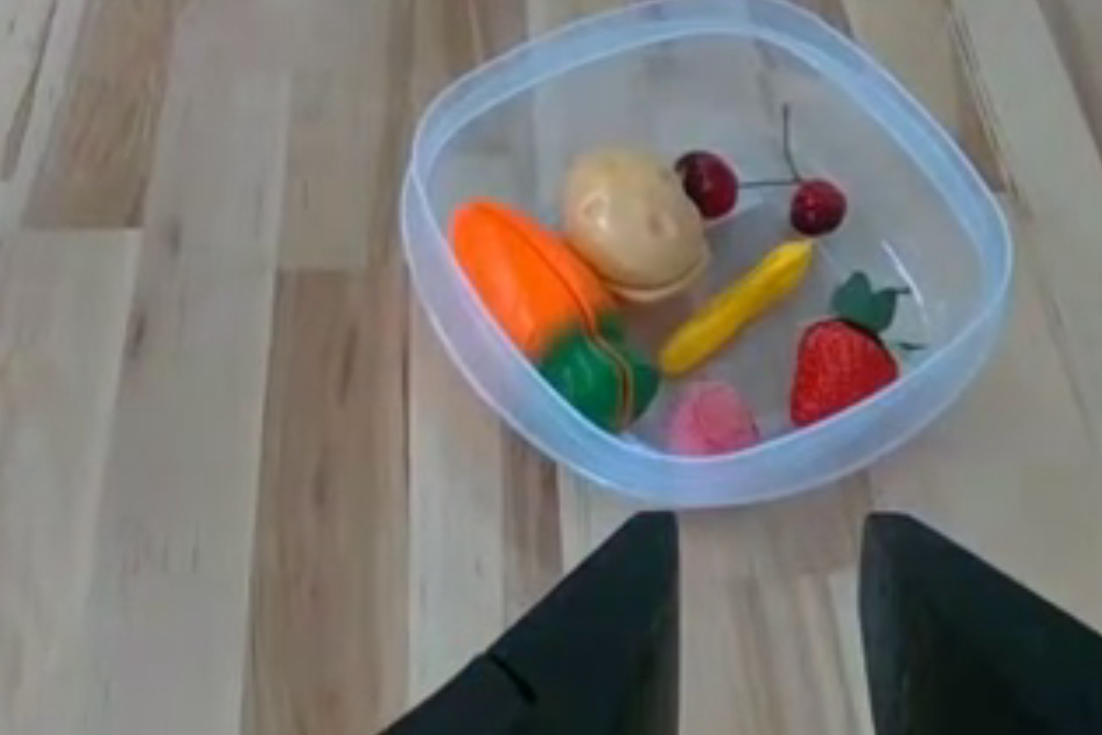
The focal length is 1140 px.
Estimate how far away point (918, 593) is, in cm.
8.7
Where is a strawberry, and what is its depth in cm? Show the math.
Position in the image: (844, 362)
Edges: (798, 347), (893, 355)
Apparent size = sqrt((893 - 798)^2 + (355 - 347)^2) = 95 px
True size ≈ 3.0 cm
Depth = focal length * true size / apparent size = 1140 * 3.0 / 95 = 36.0 cm
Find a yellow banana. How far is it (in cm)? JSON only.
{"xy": [774, 274], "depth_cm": 38.0}
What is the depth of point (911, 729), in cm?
9.1
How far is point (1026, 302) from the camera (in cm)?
41.2
